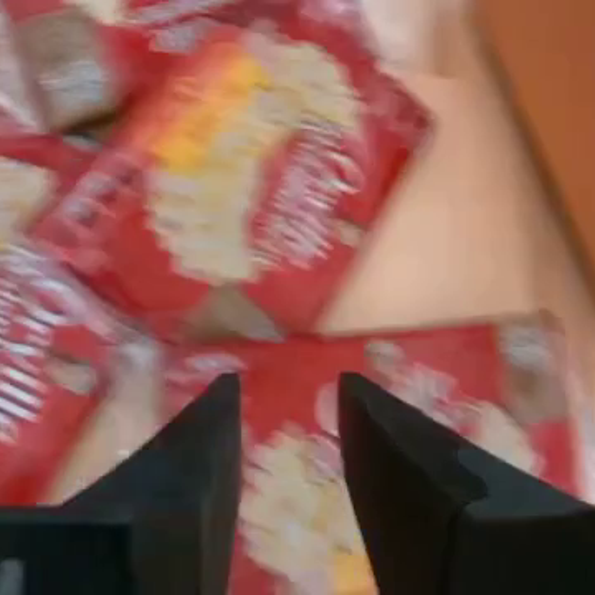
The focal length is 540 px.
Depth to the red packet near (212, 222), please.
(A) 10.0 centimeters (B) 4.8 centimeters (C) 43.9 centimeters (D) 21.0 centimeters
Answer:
D
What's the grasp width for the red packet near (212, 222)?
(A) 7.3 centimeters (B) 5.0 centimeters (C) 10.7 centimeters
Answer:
C
